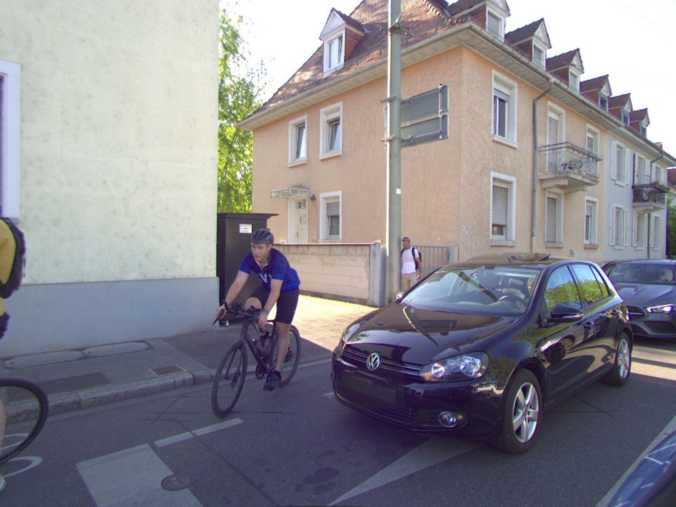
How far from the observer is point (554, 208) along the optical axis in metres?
17.2

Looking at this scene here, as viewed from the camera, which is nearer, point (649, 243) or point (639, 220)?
point (639, 220)

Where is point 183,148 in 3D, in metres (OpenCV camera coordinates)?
(-2.52, -1.65, 6.72)

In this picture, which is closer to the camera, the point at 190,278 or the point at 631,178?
the point at 190,278

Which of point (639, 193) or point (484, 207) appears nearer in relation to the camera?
point (484, 207)

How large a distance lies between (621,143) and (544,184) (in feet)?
34.1

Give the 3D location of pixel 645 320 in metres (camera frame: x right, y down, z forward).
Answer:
(5.16, 1.08, 7.26)

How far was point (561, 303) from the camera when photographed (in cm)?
445

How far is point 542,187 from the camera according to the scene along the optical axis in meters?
15.8

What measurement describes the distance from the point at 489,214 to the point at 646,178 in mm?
18563

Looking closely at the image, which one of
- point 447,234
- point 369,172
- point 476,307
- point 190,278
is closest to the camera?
point 476,307

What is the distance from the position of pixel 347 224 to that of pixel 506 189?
5601 millimetres

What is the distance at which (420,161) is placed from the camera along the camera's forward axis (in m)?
13.3

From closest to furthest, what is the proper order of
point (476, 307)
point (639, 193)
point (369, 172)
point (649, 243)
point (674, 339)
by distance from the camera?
point (476, 307)
point (674, 339)
point (369, 172)
point (639, 193)
point (649, 243)

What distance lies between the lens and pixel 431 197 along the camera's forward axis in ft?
42.7

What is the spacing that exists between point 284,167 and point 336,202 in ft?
12.4

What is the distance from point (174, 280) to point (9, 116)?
2982 millimetres

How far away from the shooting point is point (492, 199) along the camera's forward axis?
13.4 meters

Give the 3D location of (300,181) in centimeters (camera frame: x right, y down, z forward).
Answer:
(-163, -296, 1790)

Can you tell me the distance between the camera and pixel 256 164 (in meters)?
20.5

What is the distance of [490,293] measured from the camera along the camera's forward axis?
5.29 meters

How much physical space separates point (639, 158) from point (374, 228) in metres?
18.6

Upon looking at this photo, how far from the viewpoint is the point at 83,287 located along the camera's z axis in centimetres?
573
